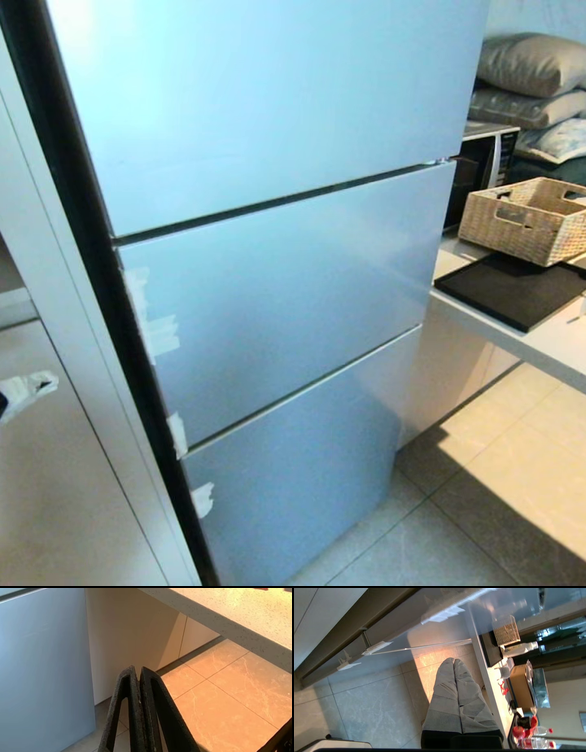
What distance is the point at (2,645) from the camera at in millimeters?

705 mm

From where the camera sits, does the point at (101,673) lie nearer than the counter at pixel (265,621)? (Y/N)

N

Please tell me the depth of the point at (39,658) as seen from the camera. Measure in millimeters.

818 mm

